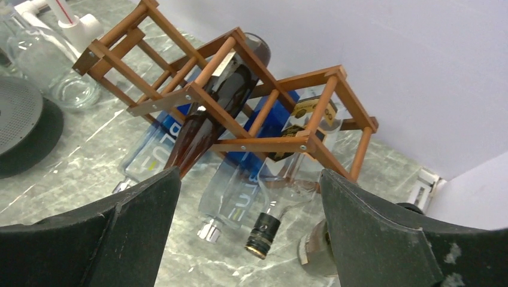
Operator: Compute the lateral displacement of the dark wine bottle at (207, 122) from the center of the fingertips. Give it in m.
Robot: Should be 0.071 m to the left.
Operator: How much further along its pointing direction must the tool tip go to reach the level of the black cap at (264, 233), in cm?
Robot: Something like 3.6 cm.
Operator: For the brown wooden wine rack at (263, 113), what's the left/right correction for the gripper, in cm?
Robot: Best guess: 1.3 cm to the right.
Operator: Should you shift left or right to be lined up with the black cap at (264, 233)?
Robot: Right, judging by the image.
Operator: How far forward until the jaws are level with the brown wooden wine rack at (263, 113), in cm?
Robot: Close to 20.7 cm.
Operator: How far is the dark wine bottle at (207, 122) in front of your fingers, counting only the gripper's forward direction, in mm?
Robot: Something like 191 mm.
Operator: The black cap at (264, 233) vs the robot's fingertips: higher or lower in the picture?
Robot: In the picture, the black cap at (264, 233) appears lower than the robot's fingertips.
